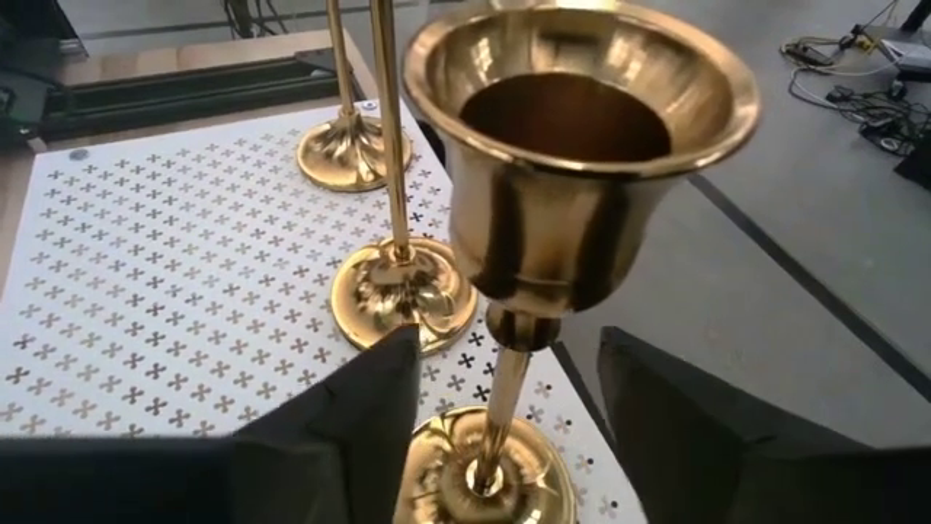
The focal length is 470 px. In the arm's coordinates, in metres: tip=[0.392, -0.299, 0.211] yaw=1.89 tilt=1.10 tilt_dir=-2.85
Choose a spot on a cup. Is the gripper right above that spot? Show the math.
Cup: pixel (584, 139)
Where the gripper would land: (511, 344)
Offset right in the picture ~ 0.001 m
Offset up in the picture ~ -0.006 m, ignoring height (the point only appears above the landing spot because of the viewpoint)
Picture right, in the arm's axes = (cos(yaw), sin(yaw)) = (cos(1.89), sin(1.89)) = (-0.314, 0.949)
Picture up, in the arm's axes = (-sin(yaw), cos(yaw)) = (-0.949, -0.314)
Move = offset right * picture right + offset up * picture up = 0.001 * (-0.314, 0.949) + (-0.006) * (-0.949, -0.314) = (0.005, 0.003) m
Goal = tip + move = (0.392, -0.299) + (0.005, 0.003) = (0.397, -0.296) m
Distance to move = sqrt(0.005**2 + 0.003**2) = 0.006 m
Lined up (within 0.02 m)? 0.006 < 0.02, so yes
